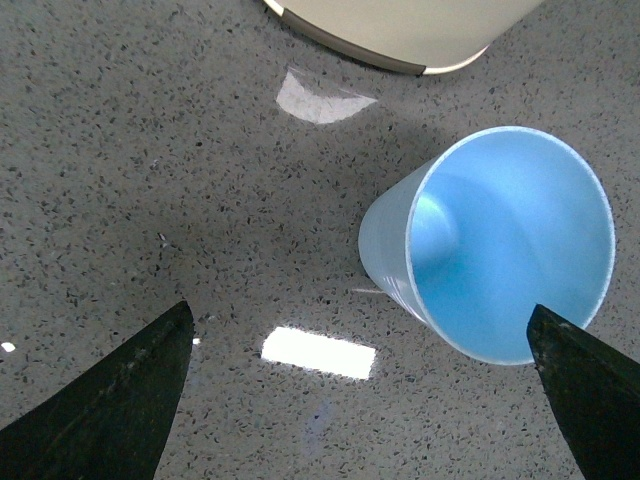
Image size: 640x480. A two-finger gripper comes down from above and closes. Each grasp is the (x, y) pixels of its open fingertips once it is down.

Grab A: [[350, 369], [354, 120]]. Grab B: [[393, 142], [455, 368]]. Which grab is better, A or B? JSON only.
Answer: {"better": "B", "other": "slips"}

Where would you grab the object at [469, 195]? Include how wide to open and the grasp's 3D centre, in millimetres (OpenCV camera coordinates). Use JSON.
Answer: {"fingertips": [[407, 155], [408, 332]], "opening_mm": 90, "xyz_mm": [45, -1, 203]}

